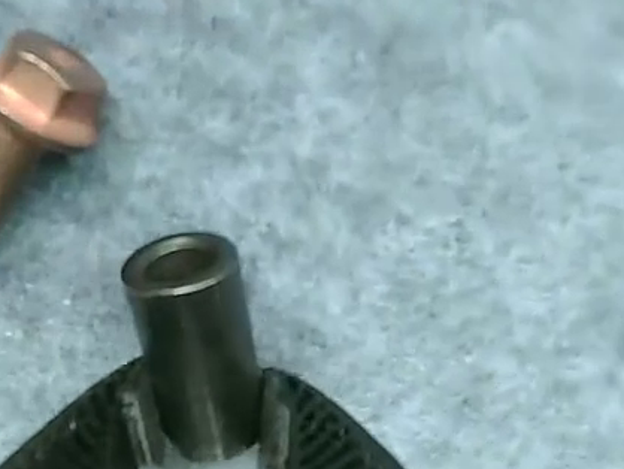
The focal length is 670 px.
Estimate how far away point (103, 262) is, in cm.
11.7
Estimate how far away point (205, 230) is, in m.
0.114
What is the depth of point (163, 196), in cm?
11.2
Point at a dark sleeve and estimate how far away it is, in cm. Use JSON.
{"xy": [190, 324], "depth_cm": 10.0}
